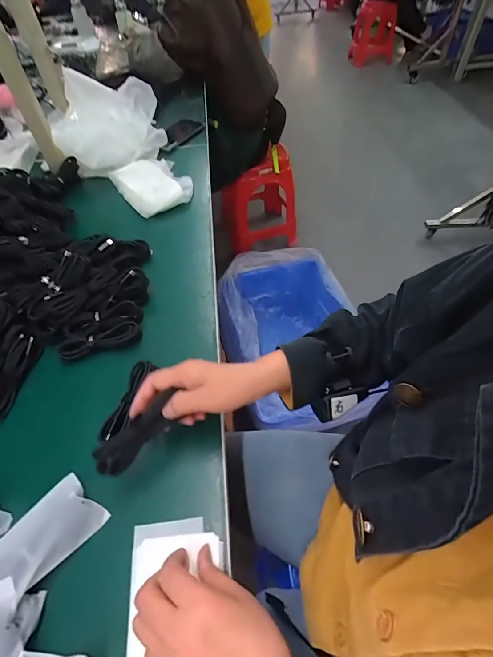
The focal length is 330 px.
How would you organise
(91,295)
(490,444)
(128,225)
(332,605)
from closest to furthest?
1. (490,444)
2. (332,605)
3. (91,295)
4. (128,225)

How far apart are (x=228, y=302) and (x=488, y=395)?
40.33 inches

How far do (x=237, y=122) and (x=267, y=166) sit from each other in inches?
9.01

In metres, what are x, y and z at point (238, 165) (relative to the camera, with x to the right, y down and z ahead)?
(-0.031, -0.661, 1.342)

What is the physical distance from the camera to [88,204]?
735mm

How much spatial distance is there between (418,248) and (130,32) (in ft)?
4.79

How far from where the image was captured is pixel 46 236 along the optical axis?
0.56 meters

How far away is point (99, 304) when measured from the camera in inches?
19.24

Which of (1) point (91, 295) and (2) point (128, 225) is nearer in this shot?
(1) point (91, 295)

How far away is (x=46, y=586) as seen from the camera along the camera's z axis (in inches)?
12.34

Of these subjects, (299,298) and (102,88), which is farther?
(299,298)

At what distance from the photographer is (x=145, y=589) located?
267 mm

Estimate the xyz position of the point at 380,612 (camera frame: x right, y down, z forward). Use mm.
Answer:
(76, 160, 187)

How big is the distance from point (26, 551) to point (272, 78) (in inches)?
56.22

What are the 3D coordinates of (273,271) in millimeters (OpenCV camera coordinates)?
(104, -219, 1283)

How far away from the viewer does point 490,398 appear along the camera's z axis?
14.6cm

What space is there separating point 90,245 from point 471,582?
0.63m

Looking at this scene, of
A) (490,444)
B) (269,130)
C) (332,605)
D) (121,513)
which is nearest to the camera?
(490,444)

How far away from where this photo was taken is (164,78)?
3.306 feet

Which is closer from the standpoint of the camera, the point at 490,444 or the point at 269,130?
the point at 490,444

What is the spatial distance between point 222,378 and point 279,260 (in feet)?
3.22

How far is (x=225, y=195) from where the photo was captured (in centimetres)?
153.9

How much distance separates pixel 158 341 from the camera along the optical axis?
2.092 ft
